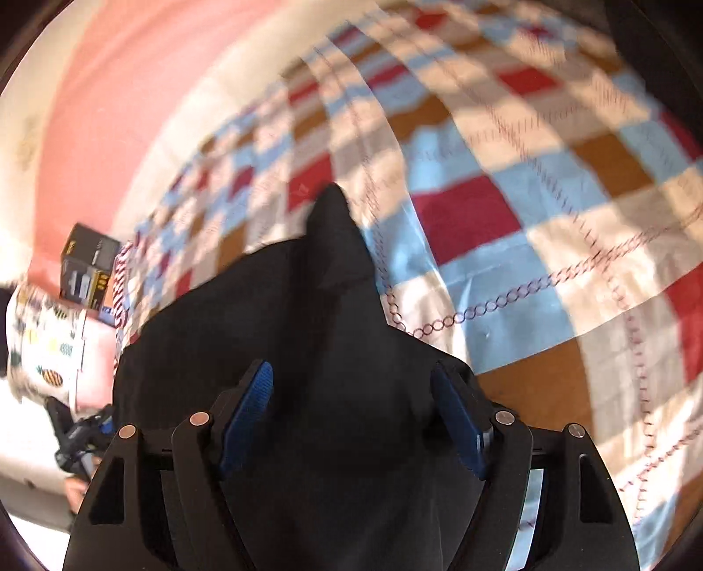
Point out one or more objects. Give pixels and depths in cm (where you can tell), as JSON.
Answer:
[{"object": "bedspread", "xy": [527, 220], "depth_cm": 15.4}, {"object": "patterned cushion", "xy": [48, 347]}]

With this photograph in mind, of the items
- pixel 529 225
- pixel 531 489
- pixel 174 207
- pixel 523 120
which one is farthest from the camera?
pixel 174 207

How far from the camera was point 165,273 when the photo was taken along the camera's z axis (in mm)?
517

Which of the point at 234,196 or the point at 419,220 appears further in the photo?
the point at 234,196

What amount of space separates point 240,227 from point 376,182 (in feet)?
0.724

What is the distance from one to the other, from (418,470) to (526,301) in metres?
0.116

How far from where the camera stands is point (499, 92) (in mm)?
195

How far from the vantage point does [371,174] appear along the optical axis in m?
0.254

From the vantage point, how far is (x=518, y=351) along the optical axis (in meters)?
0.136

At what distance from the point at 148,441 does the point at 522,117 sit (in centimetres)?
33.6

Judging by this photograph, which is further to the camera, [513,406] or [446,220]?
[446,220]

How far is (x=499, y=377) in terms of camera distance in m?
0.138

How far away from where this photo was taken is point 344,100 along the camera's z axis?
338mm

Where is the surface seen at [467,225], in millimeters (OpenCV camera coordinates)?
(86, -52, 180)

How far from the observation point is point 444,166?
207 millimetres

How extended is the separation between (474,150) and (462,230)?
3.38 inches

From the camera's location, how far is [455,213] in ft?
0.617

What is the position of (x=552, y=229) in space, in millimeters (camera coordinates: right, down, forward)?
(137, -45, 141)
